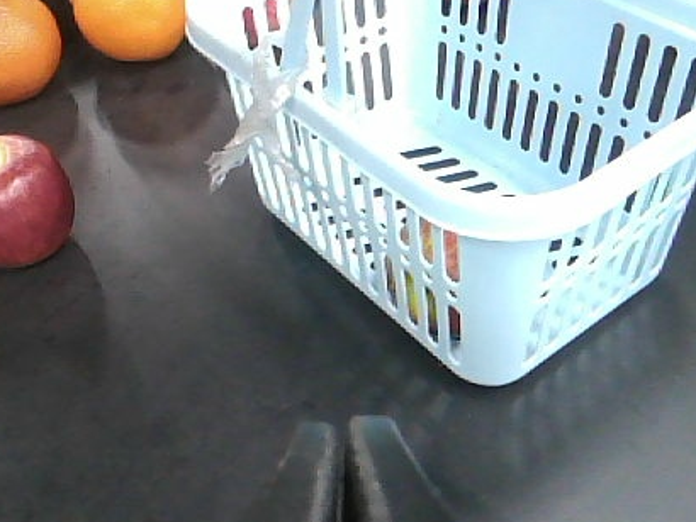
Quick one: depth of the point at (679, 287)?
About 19.2 in.

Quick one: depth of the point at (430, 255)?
About 16.2 in.

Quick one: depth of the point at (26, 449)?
About 17.3 in.

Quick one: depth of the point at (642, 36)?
About 17.6 in.

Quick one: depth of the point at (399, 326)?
About 19.0 in.

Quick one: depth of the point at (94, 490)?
About 16.6 in.

